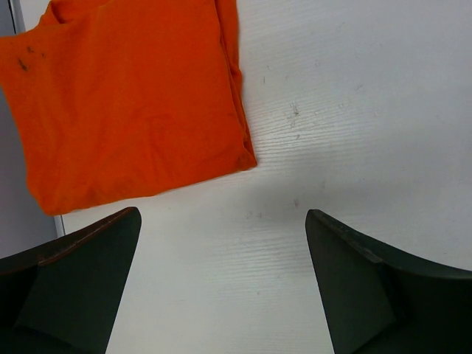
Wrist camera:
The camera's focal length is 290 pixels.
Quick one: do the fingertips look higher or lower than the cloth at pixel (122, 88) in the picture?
lower
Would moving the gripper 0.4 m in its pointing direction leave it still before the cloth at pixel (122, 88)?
no
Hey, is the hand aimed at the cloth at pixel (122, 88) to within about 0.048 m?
no
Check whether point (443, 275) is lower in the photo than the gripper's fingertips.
yes
